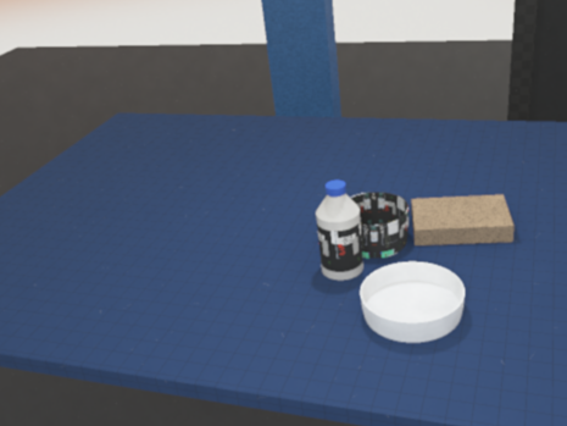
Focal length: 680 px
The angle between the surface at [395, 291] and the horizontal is 0 degrees.
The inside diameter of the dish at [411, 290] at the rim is 5.6 inches.
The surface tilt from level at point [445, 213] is 0 degrees.
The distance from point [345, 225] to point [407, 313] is 6.3 inches.
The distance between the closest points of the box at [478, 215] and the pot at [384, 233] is 0.4 inches.
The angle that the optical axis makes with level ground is 29 degrees.
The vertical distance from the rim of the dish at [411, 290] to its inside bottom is 1.2 inches.
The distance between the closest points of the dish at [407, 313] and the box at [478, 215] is 4.1 inches.
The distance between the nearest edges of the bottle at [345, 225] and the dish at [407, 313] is 2.1 inches.
